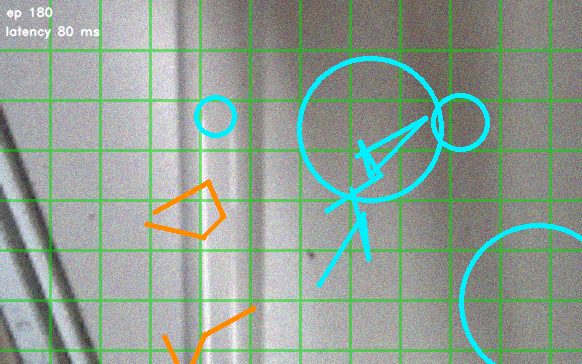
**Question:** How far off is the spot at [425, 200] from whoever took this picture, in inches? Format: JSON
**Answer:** {"value_in": 7.0}

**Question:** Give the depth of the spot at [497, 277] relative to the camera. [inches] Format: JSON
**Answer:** {"value_in": 7.0}

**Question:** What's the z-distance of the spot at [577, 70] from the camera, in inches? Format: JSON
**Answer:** {"value_in": 6.5}

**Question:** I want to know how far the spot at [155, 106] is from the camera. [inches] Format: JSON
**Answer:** {"value_in": 7.3}

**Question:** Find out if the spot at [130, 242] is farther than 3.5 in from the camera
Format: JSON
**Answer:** {"value": true}

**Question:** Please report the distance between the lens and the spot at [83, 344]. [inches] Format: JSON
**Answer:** {"value_in": 8.3}

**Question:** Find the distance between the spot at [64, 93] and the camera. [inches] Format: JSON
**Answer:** {"value_in": 7.5}

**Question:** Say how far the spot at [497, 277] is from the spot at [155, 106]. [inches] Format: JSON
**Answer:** {"value_in": 5.4}

